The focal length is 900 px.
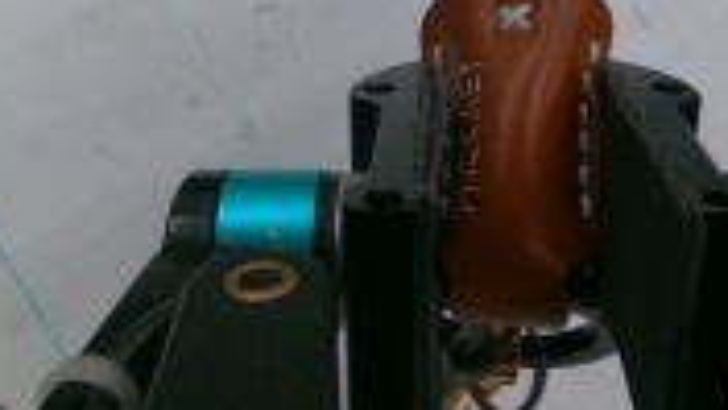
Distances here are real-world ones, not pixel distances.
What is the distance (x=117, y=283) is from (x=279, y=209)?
0.106 m

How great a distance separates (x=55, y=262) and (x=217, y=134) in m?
0.040

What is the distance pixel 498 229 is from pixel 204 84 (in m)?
0.112

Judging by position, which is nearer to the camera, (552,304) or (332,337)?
(332,337)

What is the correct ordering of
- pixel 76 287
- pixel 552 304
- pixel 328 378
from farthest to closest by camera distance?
1. pixel 76 287
2. pixel 552 304
3. pixel 328 378

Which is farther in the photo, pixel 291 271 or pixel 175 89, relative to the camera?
pixel 175 89

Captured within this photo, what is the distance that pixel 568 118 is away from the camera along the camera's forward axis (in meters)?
0.103

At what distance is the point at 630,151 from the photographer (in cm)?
8.9

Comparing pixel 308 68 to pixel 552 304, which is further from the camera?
pixel 308 68

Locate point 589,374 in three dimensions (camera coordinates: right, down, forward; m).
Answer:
(0.046, 0.034, 0.184)

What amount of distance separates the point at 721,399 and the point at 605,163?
2.9cm

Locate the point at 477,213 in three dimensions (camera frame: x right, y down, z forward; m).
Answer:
(0.013, 0.001, 0.098)

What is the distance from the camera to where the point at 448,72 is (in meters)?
0.110

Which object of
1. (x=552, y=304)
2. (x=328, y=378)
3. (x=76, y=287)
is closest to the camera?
(x=328, y=378)

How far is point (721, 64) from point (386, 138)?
0.141 m

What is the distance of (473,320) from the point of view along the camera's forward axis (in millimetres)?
104

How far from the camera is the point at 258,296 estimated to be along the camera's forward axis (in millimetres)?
72

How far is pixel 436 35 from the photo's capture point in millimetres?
114

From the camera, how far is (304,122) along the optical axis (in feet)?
0.636

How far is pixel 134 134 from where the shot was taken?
191 mm

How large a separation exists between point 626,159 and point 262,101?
116mm

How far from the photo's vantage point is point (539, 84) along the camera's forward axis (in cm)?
10.2

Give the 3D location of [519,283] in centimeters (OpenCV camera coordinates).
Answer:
(1.7, 0.8, 9.8)
